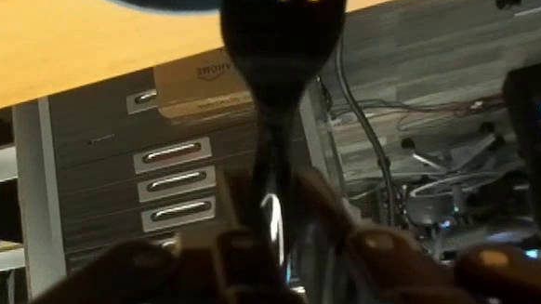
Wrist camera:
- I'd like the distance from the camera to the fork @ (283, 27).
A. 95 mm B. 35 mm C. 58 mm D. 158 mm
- D
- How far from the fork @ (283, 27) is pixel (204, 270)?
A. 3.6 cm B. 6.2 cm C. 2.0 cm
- B
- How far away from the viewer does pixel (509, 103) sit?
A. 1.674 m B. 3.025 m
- B
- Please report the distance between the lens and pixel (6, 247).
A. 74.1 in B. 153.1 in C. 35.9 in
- A
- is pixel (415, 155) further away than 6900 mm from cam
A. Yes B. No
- B
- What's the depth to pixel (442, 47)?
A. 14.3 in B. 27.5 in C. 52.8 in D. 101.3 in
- D
